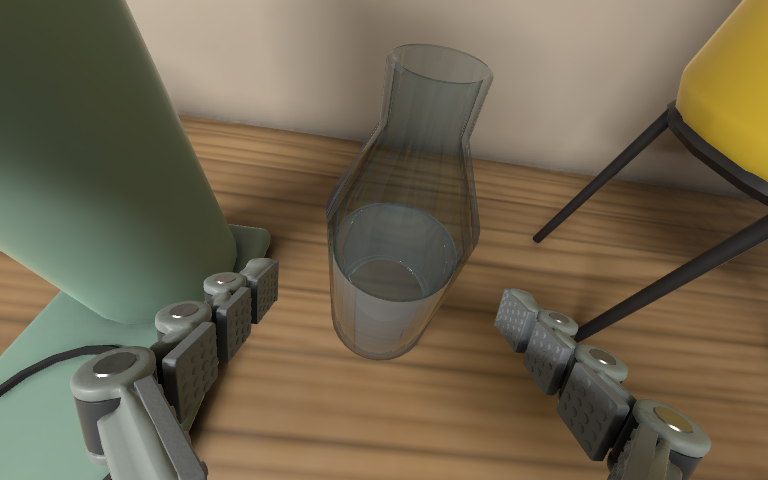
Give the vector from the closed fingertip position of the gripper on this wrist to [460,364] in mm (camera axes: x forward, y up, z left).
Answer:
(80, -73, -58)

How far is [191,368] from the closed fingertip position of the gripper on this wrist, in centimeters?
9.0

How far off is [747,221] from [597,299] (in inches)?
13.50

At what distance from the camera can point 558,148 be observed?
0.408 metres

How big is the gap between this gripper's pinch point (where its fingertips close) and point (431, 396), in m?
0.114

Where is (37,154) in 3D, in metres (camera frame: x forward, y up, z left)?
(0.104, 0.032, 0.129)

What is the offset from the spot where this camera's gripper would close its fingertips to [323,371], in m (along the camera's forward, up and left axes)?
(0.064, -0.072, 0.049)

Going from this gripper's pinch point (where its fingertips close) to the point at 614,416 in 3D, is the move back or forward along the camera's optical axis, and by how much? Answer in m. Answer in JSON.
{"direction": "back", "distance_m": 0.067}

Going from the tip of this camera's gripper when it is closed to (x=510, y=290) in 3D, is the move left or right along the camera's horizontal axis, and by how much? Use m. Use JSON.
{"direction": "right", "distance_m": 0.061}

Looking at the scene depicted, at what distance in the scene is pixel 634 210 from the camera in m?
0.389

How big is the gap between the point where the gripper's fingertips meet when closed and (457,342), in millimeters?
124

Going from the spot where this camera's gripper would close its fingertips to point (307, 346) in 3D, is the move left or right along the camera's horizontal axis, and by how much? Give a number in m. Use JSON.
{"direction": "left", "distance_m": 0.064}

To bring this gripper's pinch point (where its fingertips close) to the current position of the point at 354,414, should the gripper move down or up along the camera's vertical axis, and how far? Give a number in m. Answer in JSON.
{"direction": "down", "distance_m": 0.095}

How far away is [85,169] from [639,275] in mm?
459

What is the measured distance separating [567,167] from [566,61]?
0.523 feet

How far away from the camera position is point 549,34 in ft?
1.007

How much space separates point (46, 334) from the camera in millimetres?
187

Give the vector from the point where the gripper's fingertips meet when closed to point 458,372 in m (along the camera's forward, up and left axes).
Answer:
(0.076, -0.078, -0.056)

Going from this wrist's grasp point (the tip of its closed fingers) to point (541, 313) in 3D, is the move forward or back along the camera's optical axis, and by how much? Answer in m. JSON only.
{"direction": "back", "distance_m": 0.024}

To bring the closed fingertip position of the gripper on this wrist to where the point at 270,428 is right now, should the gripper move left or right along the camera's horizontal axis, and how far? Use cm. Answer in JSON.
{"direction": "left", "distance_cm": 7.9}
